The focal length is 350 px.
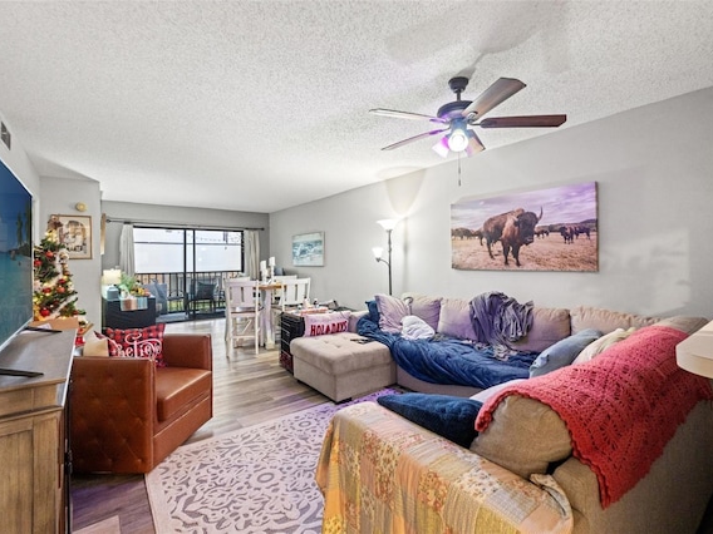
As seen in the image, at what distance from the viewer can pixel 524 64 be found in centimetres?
210

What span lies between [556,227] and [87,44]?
3.65 m

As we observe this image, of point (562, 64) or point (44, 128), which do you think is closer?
point (562, 64)

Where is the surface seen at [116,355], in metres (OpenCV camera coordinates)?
(-1.67, 0.62, 2.51)

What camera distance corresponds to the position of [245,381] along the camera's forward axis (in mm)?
3809

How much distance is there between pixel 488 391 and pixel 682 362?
144 cm

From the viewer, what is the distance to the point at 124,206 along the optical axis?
23.5 ft

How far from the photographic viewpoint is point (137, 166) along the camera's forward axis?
4401mm

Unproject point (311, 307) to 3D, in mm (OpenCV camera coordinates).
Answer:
(-588, 546, 4725)

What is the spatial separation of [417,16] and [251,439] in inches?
112

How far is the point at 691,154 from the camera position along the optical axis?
2449mm

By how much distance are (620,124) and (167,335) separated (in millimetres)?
4102

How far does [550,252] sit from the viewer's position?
10.7 ft

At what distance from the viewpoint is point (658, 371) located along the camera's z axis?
4.19ft

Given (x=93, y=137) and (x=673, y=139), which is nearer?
(x=673, y=139)

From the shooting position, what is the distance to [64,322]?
9.70 ft

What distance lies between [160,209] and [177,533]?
702 cm

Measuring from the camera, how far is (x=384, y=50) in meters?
1.97

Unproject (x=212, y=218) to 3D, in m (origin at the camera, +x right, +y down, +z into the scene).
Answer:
(-3.24, -1.10, 8.07)

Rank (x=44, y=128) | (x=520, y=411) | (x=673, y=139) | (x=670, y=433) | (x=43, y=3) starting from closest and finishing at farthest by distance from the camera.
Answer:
(x=520, y=411) → (x=670, y=433) → (x=43, y=3) → (x=673, y=139) → (x=44, y=128)

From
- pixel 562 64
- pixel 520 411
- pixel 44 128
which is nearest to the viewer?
pixel 520 411

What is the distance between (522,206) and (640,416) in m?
2.70

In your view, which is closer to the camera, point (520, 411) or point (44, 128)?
point (520, 411)
